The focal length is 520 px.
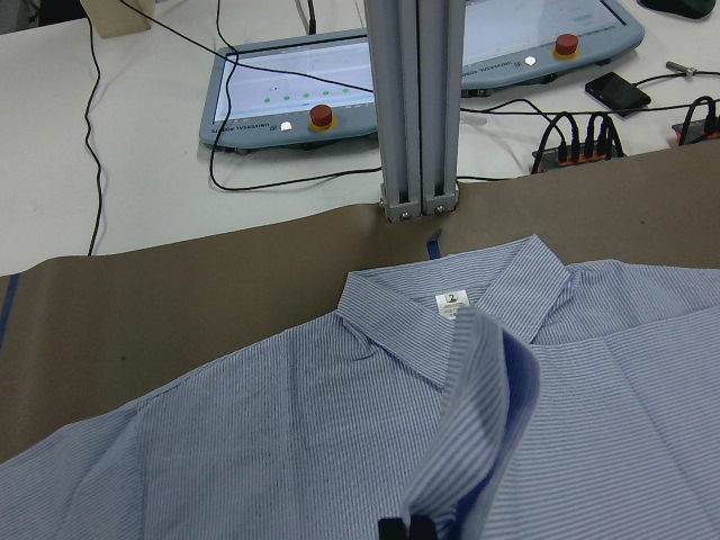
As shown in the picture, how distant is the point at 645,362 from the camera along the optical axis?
38.2cm

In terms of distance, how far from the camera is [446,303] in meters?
0.43

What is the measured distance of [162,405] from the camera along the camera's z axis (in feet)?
1.34

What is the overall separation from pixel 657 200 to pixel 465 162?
24.9 centimetres

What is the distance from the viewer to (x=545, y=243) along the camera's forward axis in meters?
0.46

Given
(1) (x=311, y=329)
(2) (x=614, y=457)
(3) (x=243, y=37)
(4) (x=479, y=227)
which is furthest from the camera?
(3) (x=243, y=37)

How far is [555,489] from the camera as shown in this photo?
0.34m

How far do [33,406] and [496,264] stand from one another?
0.40 metres

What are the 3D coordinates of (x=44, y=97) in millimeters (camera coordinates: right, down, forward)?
(-517, -279, 845)

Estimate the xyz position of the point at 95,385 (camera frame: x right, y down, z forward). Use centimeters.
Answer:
(-21.9, 9.6, 42.8)

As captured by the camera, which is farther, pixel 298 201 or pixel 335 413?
pixel 298 201

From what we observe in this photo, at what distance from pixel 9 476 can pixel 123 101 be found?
23.79 inches

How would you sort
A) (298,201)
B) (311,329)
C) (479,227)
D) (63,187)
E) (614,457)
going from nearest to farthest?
(614,457)
(311,329)
(479,227)
(298,201)
(63,187)

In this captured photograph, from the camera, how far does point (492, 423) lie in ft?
0.53

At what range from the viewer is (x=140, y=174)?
714 millimetres

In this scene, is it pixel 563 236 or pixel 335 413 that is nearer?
pixel 335 413

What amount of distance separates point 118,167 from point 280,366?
0.47 meters

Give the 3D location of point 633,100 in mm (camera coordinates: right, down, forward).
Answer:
(356, -219, 678)

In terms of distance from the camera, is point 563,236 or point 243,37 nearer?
point 563,236

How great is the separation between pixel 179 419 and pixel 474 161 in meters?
0.46

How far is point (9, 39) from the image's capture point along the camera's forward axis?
965 millimetres

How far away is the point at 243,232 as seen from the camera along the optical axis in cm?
50.3

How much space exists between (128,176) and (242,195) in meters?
0.17
